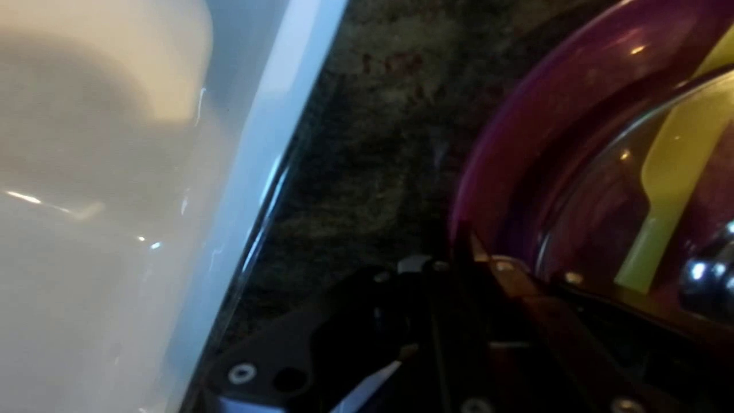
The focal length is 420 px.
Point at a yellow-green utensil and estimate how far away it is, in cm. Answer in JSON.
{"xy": [670, 172], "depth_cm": 14.0}
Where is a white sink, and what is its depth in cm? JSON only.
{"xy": [103, 258], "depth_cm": 39.7}
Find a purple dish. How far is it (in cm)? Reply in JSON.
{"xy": [516, 137], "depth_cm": 15.0}
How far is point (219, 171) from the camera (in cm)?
36.9
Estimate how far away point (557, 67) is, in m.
0.142
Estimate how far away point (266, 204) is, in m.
0.181
